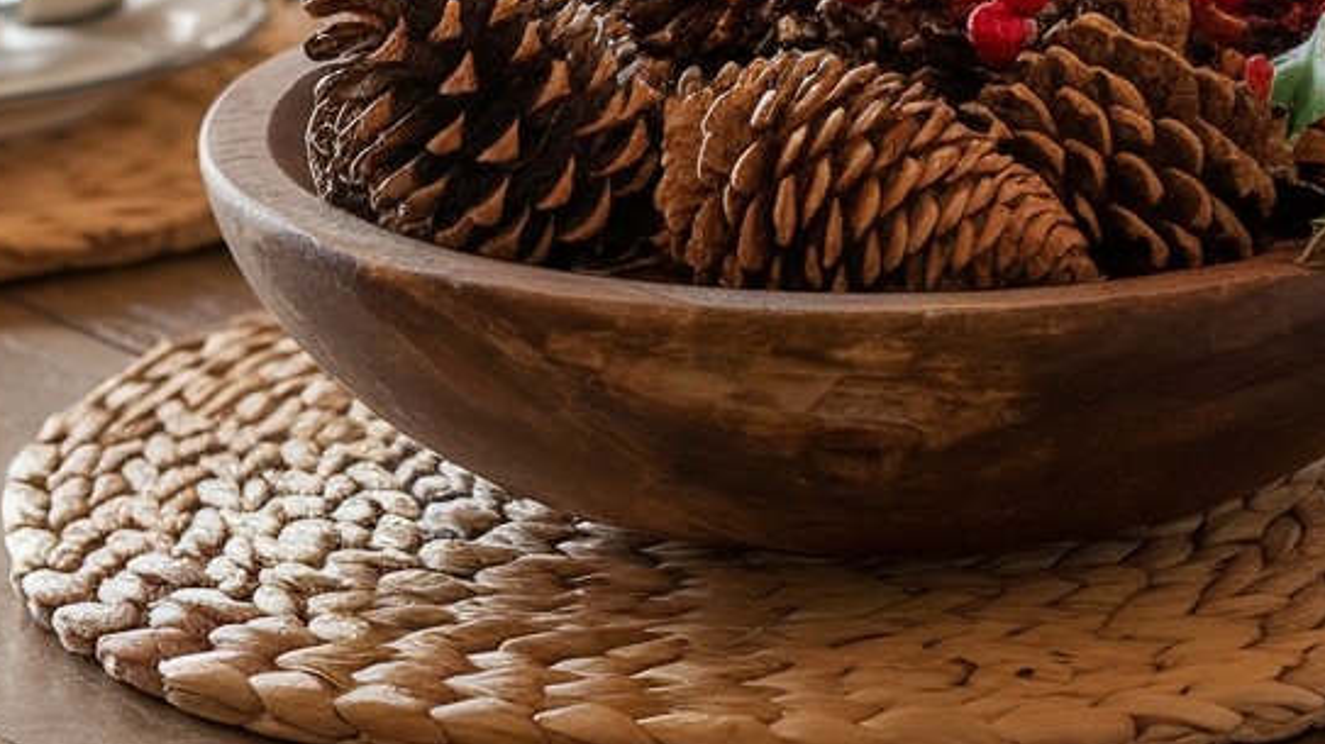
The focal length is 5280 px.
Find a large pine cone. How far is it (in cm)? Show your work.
Location: (852, 186)
Endpoints: (667, 145), (1082, 240)
Size in the image = √((1082 − 667)² + (240 − 145)²) = 426 px
Physical size ≈ 10.0 cm
Distance = focal length × physical size / size in the image = 5280 × 10.0 / 426 = 123.9 cm
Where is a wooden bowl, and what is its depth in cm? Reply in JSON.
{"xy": [852, 369], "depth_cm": 121.5}
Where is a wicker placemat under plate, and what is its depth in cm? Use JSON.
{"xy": [755, 654], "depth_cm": 125.8}
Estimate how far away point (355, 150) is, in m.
1.300
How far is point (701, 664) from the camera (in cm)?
125.1
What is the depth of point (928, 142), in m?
1.251
